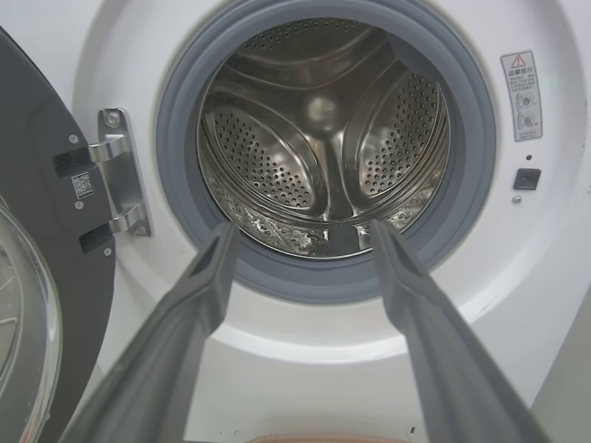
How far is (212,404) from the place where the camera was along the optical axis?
0.508 meters

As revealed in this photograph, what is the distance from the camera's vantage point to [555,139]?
30.6cm

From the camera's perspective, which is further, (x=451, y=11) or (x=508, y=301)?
(x=508, y=301)

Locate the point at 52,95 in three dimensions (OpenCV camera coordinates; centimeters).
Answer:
(-19.3, -10.0, 26.9)

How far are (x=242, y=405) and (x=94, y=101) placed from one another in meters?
0.442

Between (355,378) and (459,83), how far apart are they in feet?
1.256

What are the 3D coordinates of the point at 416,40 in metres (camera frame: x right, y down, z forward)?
(0.105, -0.157, 0.281)

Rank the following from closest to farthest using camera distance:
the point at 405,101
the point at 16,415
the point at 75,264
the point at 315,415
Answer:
the point at 16,415 → the point at 75,264 → the point at 315,415 → the point at 405,101

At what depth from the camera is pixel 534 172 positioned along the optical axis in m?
0.324

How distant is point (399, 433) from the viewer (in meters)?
0.513

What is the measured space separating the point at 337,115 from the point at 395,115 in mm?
124

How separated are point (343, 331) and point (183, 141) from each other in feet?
0.999

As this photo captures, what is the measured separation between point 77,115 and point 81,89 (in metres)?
0.025

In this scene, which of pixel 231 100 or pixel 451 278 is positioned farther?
pixel 231 100

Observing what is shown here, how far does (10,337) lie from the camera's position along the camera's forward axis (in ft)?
0.892

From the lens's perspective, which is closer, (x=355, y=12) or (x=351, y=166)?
(x=355, y=12)

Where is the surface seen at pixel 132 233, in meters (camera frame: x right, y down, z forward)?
(-0.187, 0.014, 0.396)

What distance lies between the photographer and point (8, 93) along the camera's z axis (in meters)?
0.240

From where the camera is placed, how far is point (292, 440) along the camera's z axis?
1.460 feet

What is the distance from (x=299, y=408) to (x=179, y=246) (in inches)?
11.68

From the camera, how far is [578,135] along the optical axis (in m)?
0.291

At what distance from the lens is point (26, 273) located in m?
0.220

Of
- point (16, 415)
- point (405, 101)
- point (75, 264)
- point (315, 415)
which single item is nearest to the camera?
point (16, 415)
